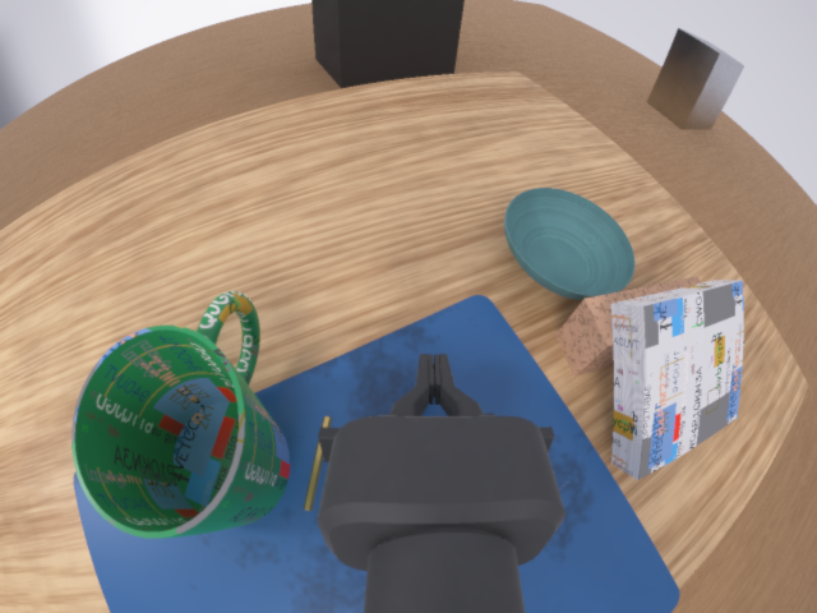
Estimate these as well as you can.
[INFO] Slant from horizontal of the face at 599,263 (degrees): 34
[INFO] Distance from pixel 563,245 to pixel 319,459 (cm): 22.6
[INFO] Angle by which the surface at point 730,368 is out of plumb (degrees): 54
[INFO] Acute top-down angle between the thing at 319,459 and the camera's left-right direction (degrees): 82
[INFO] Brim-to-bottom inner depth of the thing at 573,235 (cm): 2.8
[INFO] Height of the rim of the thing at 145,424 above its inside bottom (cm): 7.6
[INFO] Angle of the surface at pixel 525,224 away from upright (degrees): 52
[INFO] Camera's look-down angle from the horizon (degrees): 58
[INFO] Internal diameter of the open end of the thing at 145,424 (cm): 7.6
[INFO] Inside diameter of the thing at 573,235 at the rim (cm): 9.8
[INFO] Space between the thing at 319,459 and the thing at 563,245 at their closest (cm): 14.4
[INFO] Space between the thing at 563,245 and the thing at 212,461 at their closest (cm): 15.4
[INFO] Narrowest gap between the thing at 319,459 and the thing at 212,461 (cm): 1.1
